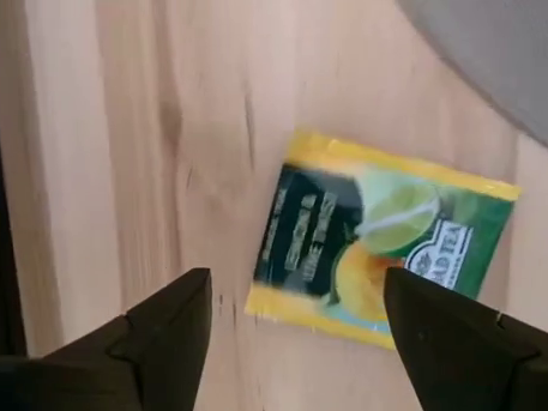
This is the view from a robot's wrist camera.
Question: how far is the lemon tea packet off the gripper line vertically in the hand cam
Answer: 0.014m up

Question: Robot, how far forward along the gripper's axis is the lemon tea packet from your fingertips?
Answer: Roughly 0.027m

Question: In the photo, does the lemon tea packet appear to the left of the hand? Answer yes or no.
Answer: No

